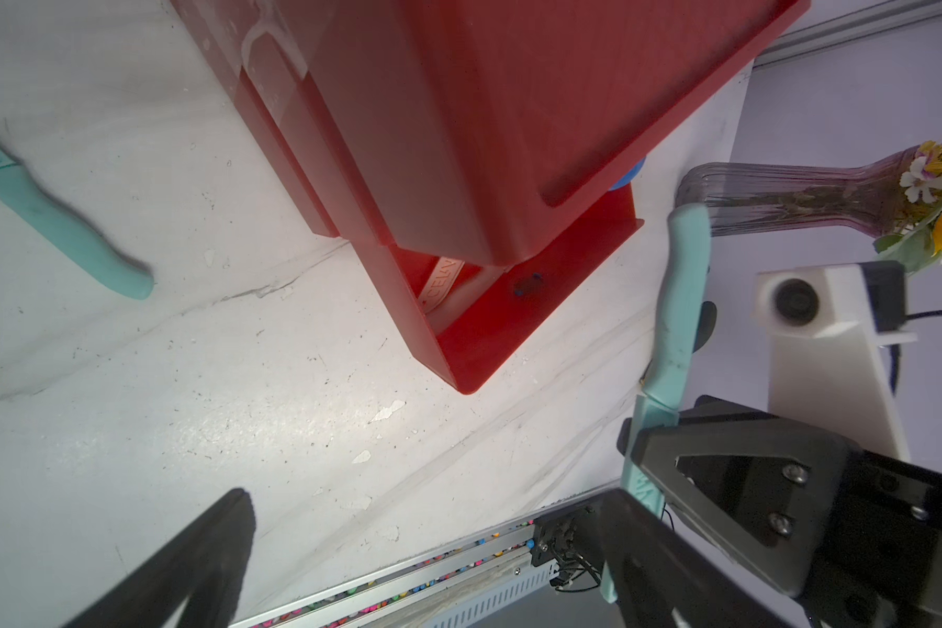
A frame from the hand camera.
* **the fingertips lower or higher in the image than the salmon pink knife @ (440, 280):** lower
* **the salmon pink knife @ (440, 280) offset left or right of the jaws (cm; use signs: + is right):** 0.6
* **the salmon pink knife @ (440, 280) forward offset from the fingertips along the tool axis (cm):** 17.1
